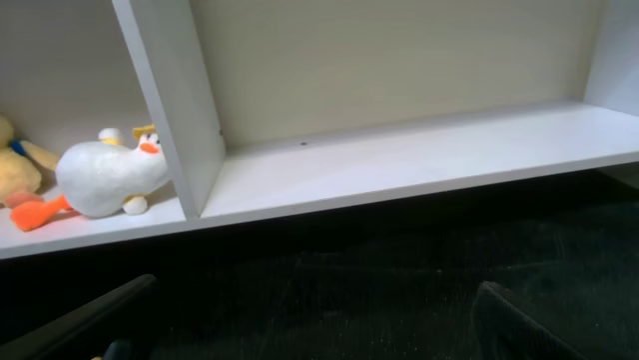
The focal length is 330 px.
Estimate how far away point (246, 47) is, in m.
0.390
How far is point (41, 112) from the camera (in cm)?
38.3
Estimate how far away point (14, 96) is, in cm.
37.2
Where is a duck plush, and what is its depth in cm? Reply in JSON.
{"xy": [107, 174], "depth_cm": 29.8}
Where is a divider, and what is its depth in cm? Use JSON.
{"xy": [156, 20], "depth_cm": 26.4}
